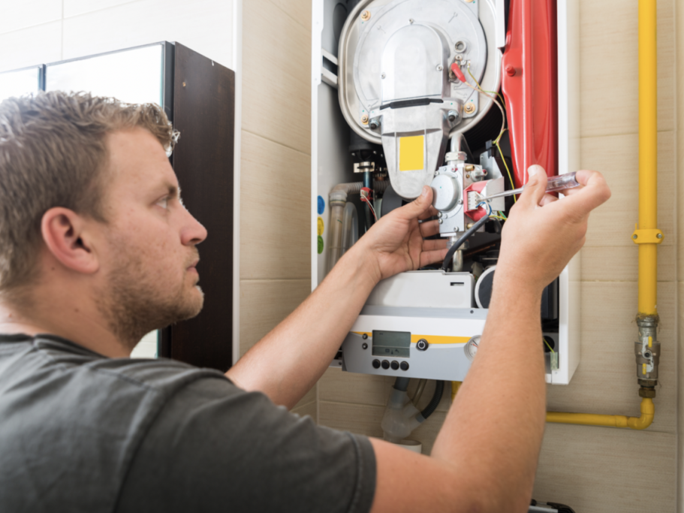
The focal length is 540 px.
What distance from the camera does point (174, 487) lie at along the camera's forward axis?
1.69 ft

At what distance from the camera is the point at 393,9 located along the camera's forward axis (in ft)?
4.57

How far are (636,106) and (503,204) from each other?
58cm

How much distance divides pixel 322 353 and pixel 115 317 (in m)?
0.57

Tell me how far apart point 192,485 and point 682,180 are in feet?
4.19

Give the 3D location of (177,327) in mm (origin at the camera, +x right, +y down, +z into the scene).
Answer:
(-379, 164, 1246)

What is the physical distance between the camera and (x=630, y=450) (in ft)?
4.82

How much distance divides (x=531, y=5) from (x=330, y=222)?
2.26 feet

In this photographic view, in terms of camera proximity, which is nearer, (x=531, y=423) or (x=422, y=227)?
(x=531, y=423)

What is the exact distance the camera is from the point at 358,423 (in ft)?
5.85

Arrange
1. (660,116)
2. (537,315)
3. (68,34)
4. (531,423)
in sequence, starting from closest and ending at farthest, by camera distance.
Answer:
1. (531,423)
2. (537,315)
3. (660,116)
4. (68,34)

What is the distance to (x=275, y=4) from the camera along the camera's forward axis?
1643 mm

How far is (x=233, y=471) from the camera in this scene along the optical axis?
1.75ft

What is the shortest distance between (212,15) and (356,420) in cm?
130

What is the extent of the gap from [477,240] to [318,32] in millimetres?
647

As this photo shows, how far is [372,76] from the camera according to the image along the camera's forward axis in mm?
1420

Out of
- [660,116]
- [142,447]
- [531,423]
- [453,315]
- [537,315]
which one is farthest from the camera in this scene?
[660,116]

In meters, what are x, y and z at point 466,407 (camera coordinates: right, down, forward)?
(0.17, 0.20, 0.74)

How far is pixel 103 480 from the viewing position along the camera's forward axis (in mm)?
506

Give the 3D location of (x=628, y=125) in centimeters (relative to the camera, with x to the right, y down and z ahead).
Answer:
(77, -35, 147)

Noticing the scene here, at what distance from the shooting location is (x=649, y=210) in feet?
4.56

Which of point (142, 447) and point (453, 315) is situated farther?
point (453, 315)
